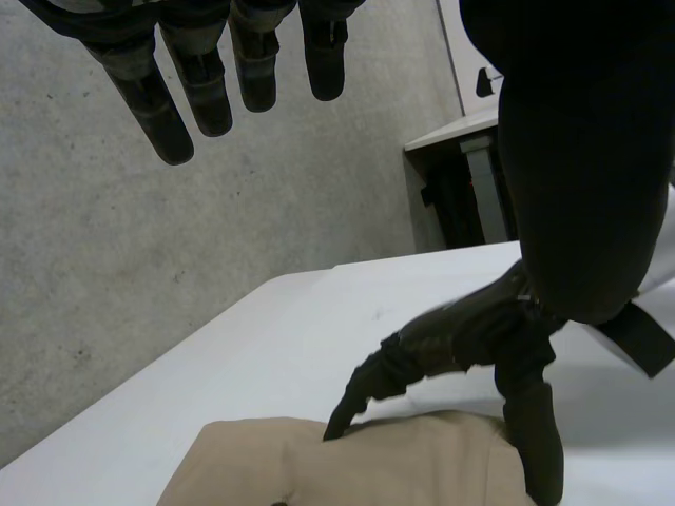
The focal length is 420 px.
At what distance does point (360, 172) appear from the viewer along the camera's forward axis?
4.519ft

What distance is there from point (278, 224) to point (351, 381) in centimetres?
75.9

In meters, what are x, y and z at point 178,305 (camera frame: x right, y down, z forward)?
(-0.294, 0.090, 0.761)

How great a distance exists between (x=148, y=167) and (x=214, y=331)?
0.32 metres

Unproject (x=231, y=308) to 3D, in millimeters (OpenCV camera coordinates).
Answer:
(-219, 106, 846)

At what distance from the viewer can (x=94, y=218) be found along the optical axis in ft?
2.14

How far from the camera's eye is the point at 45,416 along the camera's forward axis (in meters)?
0.57

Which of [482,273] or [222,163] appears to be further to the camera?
[222,163]

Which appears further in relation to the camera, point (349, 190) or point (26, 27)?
point (349, 190)

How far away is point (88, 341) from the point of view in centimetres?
62.3

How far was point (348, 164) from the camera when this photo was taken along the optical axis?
1323 mm

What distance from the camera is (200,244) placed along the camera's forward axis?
819 millimetres

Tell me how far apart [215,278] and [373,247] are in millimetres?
672

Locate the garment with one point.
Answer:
(348, 464)

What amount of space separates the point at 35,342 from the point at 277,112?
746 mm

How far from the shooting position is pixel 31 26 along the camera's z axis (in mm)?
612

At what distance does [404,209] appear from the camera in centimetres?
164.8

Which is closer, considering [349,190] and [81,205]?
[81,205]
